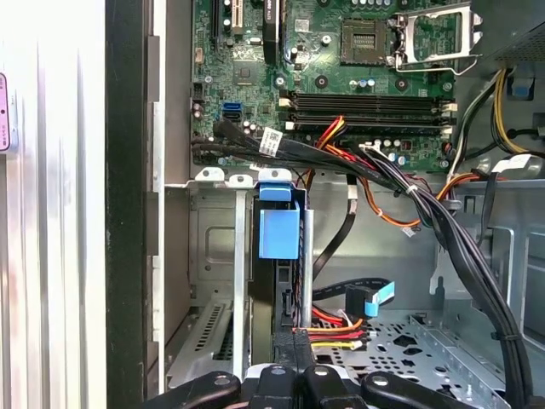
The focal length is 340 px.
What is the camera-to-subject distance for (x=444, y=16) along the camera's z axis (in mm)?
305

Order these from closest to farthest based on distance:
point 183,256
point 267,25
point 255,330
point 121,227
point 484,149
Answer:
point 121,227 → point 255,330 → point 267,25 → point 183,256 → point 484,149

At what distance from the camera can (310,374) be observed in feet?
0.365

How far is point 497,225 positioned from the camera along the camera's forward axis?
0.820ft

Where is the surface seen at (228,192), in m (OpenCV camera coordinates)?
(-0.041, -0.015, 0.331)

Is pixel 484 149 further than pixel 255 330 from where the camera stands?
Yes

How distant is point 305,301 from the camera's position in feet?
0.628

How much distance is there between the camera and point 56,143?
33.1 cm

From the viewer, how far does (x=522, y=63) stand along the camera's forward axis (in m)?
0.290

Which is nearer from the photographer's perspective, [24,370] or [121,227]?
[121,227]

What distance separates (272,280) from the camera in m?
0.186

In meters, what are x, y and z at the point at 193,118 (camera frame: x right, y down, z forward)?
(-0.071, -0.083, 0.313)

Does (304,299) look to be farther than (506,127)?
No

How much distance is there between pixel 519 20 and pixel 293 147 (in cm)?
18.9

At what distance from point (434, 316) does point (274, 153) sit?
0.785ft

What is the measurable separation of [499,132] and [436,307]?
0.177m

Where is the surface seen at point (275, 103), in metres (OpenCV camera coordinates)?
(0.004, -0.097, 0.315)

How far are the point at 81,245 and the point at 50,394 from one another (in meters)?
0.160

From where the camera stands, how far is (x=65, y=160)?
33.2 centimetres

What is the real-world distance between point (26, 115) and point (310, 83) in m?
0.279

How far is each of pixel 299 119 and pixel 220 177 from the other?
14.9 centimetres

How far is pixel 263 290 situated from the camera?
18.7cm

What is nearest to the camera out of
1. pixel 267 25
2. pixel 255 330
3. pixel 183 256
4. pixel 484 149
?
pixel 255 330
